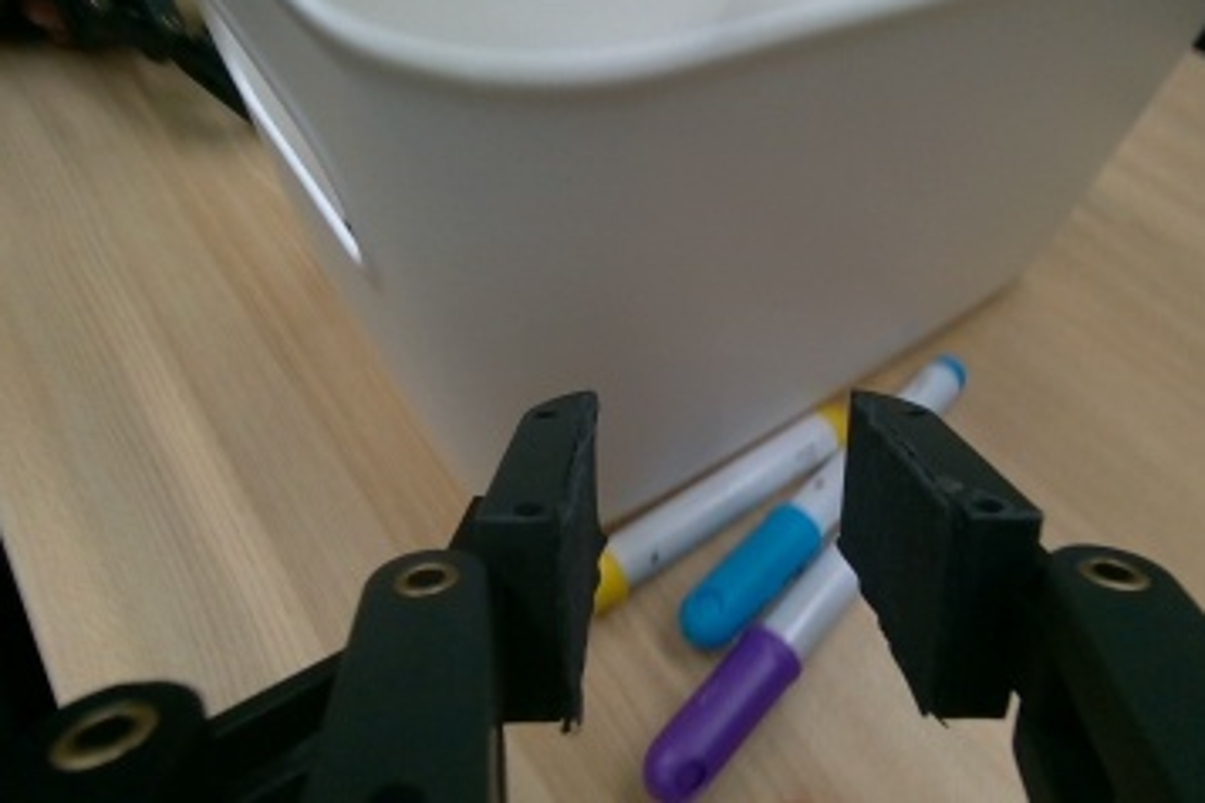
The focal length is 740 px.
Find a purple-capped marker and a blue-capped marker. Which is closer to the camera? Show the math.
Purple-capped marker: at (717, 716), depth: about 17.4 cm
Blue-capped marker: at (774, 555), depth: about 19.8 cm
Compare the depths: 17.4 < 19.8
Closer: purple-capped marker
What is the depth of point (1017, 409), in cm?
25.7
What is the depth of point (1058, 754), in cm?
6.6
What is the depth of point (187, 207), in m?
0.28
